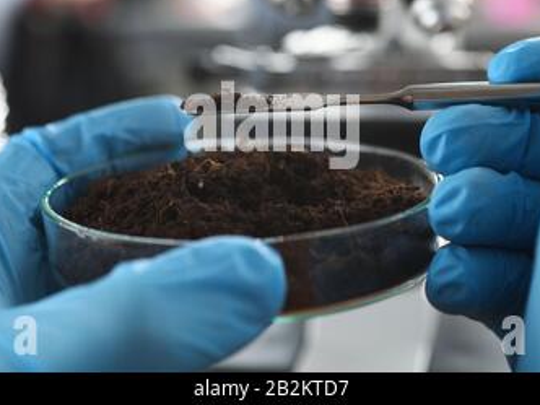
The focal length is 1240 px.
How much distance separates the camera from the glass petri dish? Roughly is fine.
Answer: Around 280 mm.
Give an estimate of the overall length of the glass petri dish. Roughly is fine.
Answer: Roughly 91 mm.
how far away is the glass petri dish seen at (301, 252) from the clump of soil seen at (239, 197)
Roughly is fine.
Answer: Just about 35 mm.
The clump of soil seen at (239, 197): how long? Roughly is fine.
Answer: I make the clump of soil seen at (239, 197) about 88 mm.
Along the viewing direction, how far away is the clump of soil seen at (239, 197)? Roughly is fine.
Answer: It's 309 mm away.
